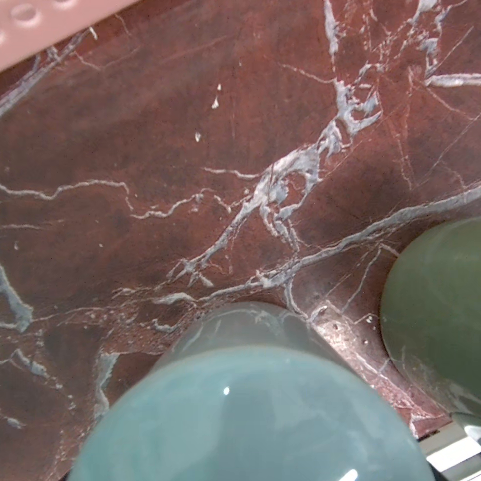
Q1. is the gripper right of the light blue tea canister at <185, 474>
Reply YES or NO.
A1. YES

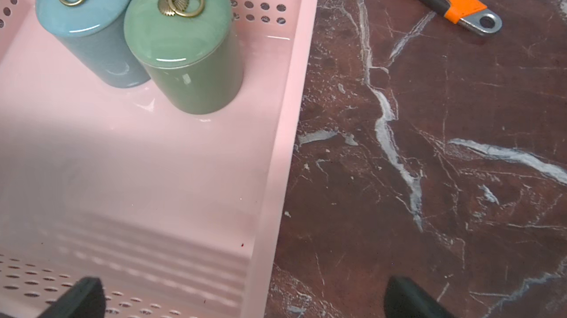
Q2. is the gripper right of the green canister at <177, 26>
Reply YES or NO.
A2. YES

